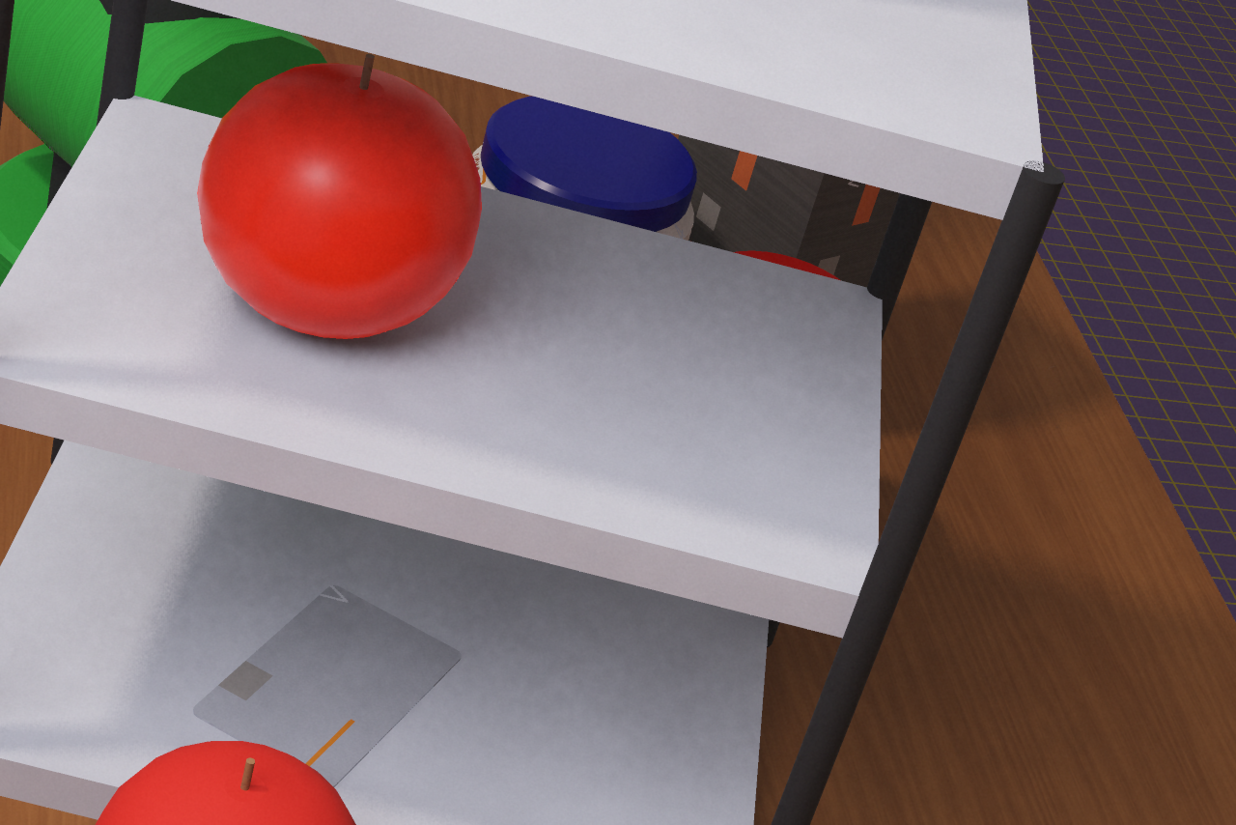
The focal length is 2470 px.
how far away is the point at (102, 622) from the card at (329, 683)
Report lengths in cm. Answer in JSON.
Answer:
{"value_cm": 7.7}
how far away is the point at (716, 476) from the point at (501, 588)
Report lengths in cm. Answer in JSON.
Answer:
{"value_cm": 18.0}
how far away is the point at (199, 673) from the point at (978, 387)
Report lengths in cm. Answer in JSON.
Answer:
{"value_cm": 29.7}
